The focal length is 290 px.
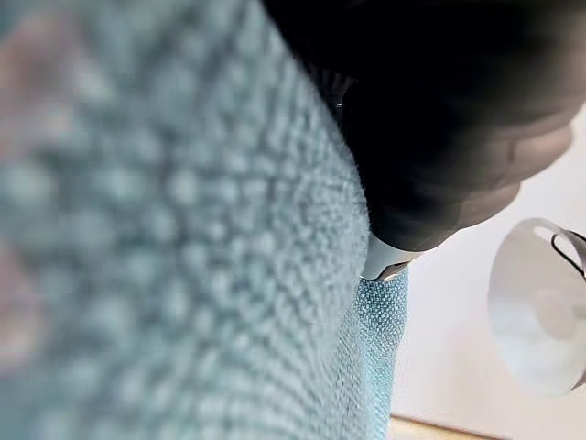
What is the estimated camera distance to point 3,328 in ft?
0.133

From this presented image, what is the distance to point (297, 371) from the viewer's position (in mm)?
72

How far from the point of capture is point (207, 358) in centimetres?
5.2

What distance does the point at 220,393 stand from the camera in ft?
0.177

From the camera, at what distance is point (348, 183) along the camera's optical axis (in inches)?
2.62

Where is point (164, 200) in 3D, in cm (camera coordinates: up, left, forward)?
(0.6, 2.2, 4.6)

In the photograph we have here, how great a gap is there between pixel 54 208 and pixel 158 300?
0.020 meters

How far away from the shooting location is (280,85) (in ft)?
0.164

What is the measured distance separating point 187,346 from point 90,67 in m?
0.044

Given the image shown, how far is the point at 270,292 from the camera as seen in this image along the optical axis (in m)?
0.060

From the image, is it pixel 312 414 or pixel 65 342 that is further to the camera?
pixel 312 414

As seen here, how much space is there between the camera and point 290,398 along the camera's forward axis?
0.072 meters

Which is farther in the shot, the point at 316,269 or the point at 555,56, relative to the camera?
the point at 316,269

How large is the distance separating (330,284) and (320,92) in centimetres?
4.5

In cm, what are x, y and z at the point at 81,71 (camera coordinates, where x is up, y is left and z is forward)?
(2.2, 2.9, 3.9)
